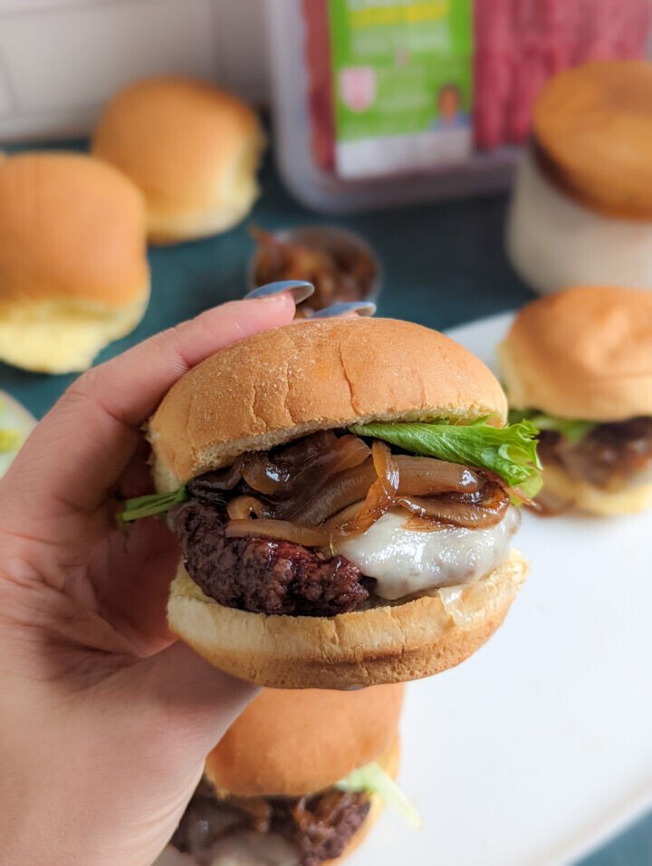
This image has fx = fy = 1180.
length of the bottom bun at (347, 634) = 2.8 inches.
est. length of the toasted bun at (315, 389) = 2.9 inches.
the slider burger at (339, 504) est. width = 3.2 inches.
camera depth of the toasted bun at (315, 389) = 10.1 inches.
